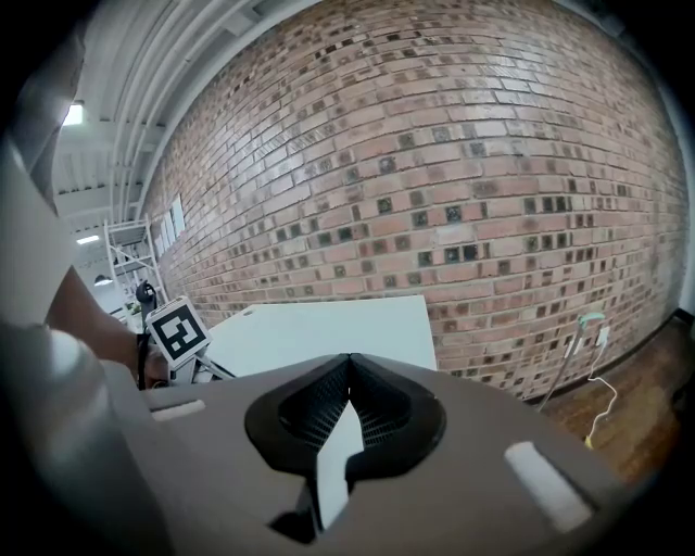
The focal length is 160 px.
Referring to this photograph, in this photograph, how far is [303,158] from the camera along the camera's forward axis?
498 mm

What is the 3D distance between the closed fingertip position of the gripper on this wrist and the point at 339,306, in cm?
44.7

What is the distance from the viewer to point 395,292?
1.745ft

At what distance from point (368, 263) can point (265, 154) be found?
1.999 ft

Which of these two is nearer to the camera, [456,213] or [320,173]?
[456,213]

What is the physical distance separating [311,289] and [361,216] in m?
0.340

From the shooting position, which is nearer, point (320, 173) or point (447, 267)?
point (447, 267)

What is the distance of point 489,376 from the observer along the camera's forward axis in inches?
19.41

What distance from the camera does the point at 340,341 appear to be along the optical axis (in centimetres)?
35.2

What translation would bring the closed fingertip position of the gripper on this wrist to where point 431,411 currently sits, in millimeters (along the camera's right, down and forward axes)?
(37, -3, -61)

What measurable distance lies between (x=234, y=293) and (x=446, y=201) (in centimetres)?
109.6

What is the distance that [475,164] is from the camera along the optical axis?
1.138ft

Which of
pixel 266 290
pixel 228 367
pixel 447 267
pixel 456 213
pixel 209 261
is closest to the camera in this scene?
pixel 228 367

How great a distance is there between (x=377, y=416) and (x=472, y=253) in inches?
20.20

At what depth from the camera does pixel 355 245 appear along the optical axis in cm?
53.3

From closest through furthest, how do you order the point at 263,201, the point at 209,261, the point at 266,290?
the point at 263,201 → the point at 266,290 → the point at 209,261

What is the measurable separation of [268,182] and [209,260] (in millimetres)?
692

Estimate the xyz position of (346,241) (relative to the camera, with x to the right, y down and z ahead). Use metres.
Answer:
(-0.009, -0.109, 0.538)

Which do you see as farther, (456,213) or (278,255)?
(278,255)

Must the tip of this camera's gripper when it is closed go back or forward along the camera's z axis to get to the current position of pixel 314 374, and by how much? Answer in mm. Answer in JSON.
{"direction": "back", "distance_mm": 31}

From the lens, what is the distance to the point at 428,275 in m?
0.482

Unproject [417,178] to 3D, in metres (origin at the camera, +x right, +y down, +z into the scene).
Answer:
(0.197, -0.278, 0.415)

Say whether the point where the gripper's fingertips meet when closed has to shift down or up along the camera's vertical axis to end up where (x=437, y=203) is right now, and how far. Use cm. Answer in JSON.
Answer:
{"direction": "up", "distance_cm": 25.7}

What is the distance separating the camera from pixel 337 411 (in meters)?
0.089

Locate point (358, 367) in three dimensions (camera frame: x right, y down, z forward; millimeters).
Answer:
(6, 57, 92)

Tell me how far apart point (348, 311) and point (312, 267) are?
224 mm

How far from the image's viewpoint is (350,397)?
0.329ft
